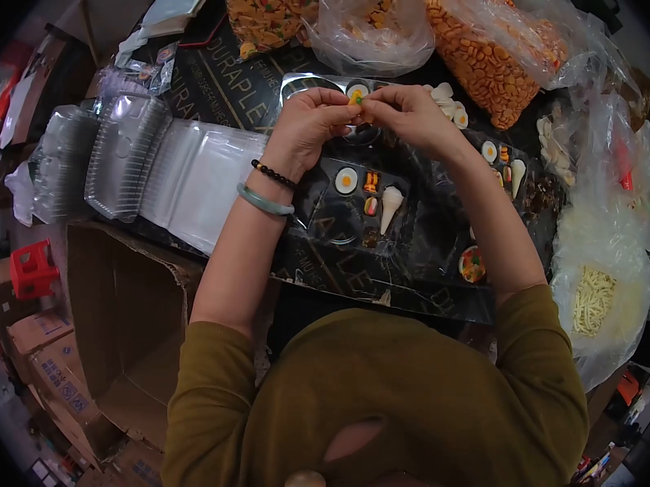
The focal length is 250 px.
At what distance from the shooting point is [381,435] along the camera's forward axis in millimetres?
147

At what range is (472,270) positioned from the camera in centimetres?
33.6

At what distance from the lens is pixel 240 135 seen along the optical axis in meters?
0.339

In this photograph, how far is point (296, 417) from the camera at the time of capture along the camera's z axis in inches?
6.70

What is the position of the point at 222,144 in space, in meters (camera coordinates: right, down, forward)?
(-0.158, -0.153, 0.339)

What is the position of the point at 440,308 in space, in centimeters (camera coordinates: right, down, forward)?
(18.5, 10.5, 36.2)

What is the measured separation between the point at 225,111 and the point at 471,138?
0.401 metres

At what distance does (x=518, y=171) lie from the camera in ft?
1.039

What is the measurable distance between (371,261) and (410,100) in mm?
226

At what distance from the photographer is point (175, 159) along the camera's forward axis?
332 mm

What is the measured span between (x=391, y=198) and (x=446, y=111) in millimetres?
172

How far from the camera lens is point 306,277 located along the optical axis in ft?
1.185

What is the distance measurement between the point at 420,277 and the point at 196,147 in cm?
40.2

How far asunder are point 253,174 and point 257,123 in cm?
14.1

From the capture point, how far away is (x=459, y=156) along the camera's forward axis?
21.7cm

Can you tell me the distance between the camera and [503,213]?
0.216 m

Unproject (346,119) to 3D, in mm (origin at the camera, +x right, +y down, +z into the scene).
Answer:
(24, -142, 260)
